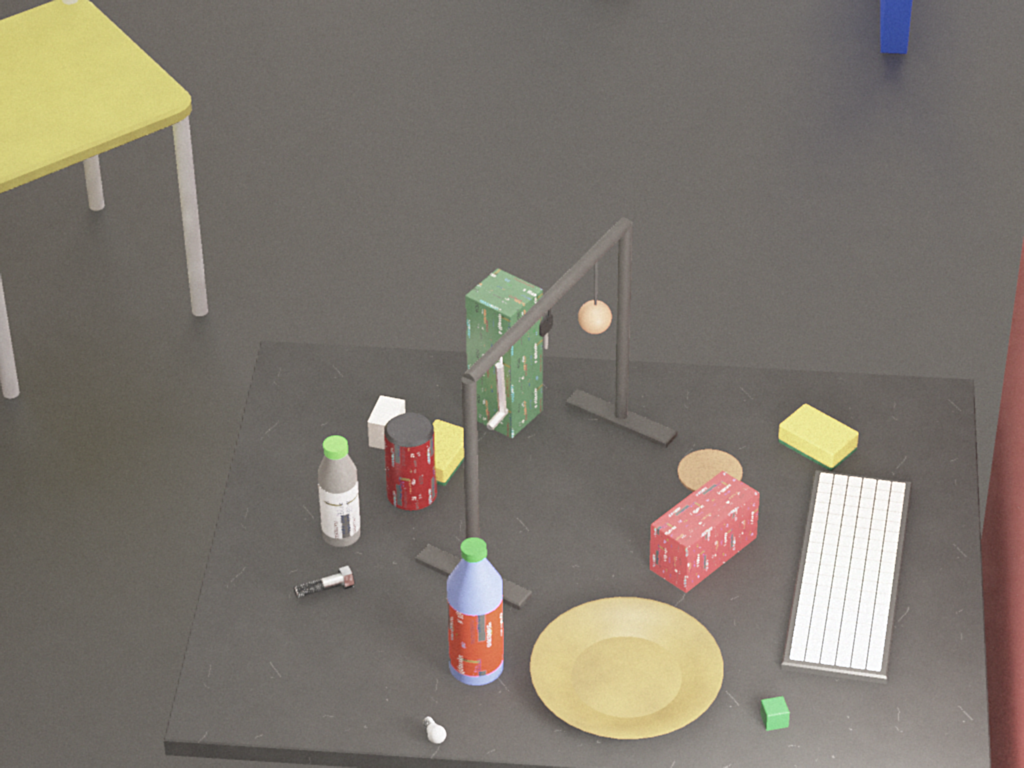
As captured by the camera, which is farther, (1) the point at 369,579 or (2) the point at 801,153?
(2) the point at 801,153

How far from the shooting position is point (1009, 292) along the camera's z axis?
203.39 inches

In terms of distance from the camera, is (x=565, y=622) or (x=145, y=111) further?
(x=145, y=111)

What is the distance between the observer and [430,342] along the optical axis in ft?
16.645

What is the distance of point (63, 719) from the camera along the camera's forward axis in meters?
4.408

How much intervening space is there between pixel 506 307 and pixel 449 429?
0.202 m

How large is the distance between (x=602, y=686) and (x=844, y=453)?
528 mm

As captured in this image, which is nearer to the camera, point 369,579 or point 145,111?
point 369,579

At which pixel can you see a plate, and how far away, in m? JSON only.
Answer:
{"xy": [626, 667], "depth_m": 3.555}

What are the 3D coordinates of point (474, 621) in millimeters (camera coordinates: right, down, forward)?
(-45, 287, 3465)

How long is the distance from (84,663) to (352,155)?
1375mm

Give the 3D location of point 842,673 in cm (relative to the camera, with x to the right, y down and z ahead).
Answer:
(40.8, 35.7, 353.6)

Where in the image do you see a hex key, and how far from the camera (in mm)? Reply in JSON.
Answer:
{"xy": [500, 396], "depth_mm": 3541}

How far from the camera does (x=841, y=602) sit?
11.871 ft

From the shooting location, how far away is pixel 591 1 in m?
5.881

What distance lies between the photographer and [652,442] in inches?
152.27

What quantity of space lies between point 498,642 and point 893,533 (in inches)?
22.11

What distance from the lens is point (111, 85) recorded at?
16.001 feet

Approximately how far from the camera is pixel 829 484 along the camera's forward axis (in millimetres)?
3781
